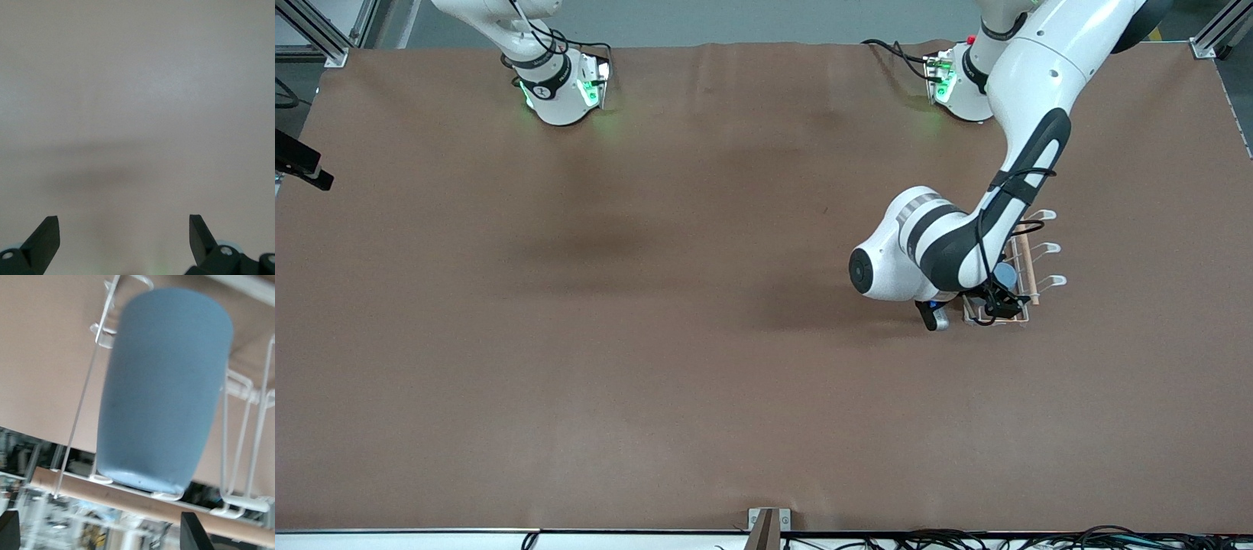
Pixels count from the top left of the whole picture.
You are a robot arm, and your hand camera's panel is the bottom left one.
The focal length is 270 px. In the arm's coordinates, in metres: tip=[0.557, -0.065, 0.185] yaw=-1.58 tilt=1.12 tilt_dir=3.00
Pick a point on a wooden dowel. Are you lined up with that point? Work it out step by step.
Wooden dowel: pixel (129, 499)
Where the gripper would land if it went straight down: (159, 294)
Error right in the image ≈ 0.013 m (measured parallel to the ground, though from here the point appears left of the landing spot)
Error up in the image ≈ -0.020 m
Image right, in the arm's axes = (cos(yaw), sin(yaw)) = (cos(-1.58), sin(-1.58)) = (-0.009, -1.000)
Image up, in the arm's axes = (-sin(yaw), cos(yaw)) = (1.000, -0.009)
Move = error right · image right + error up · image up = 0.013 · (-0.009, -1.000) + (-0.020) · (1.000, -0.009) = (-0.020, -0.013) m
New position = tip + move = (0.557, -0.065) + (-0.020, -0.013) = (0.537, -0.078) m
Distance to move = √((-0.020)² + (-0.013)²) = 0.024 m
Lined up (within 0.02 m)? 0.024 ≥ 0.02, so no
